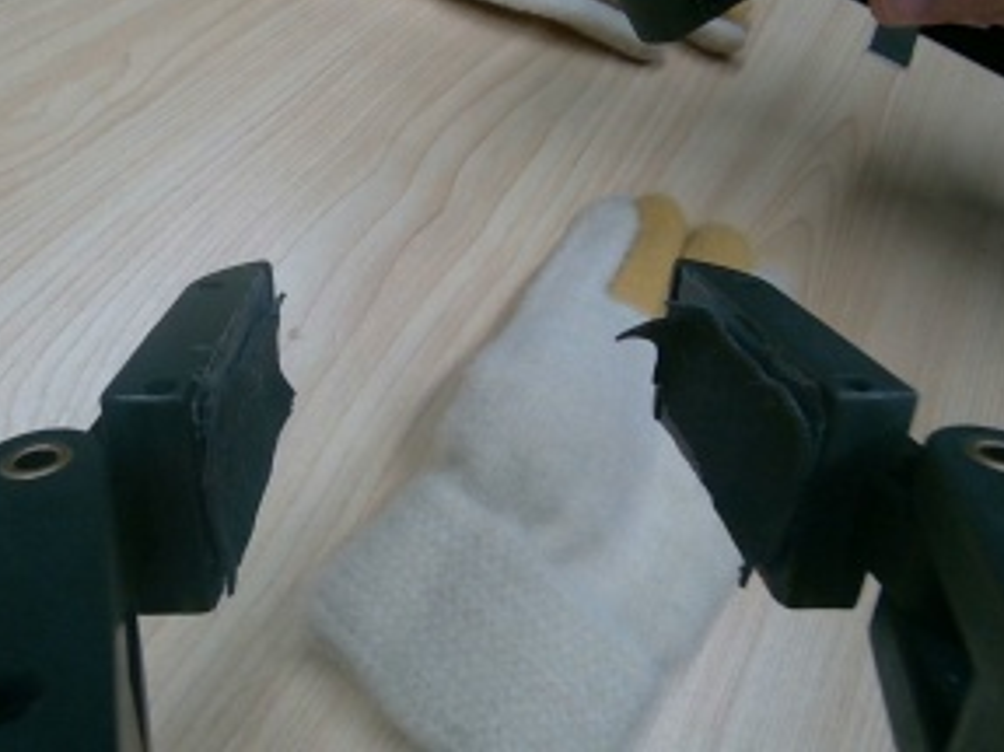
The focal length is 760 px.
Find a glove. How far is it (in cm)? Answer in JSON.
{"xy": [519, 599], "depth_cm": 18.1}
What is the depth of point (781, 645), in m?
0.200
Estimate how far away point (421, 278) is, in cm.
24.4
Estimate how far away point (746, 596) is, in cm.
20.6
